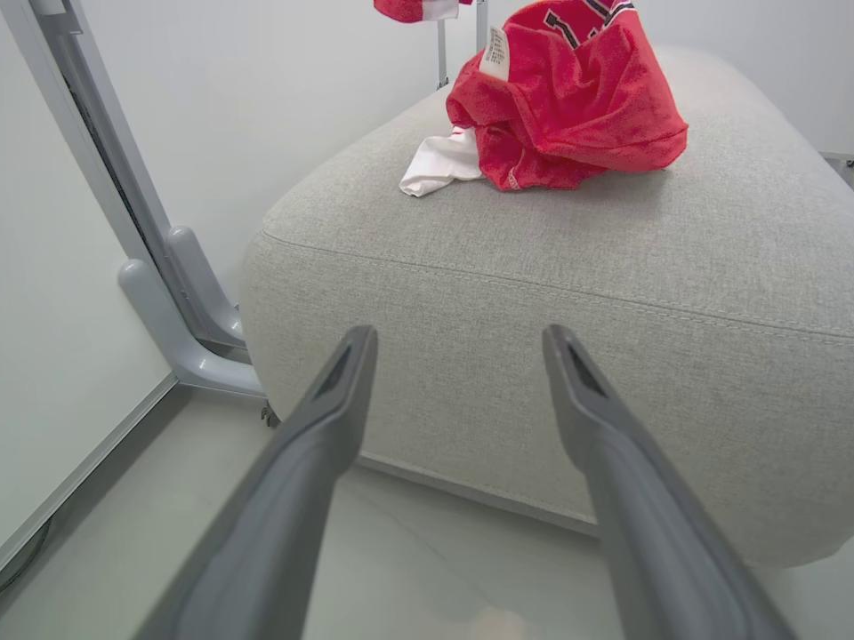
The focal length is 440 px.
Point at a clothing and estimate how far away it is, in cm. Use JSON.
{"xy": [573, 105], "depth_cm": 29.3}
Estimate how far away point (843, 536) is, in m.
0.305
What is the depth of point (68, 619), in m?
0.421
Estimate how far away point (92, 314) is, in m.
0.471
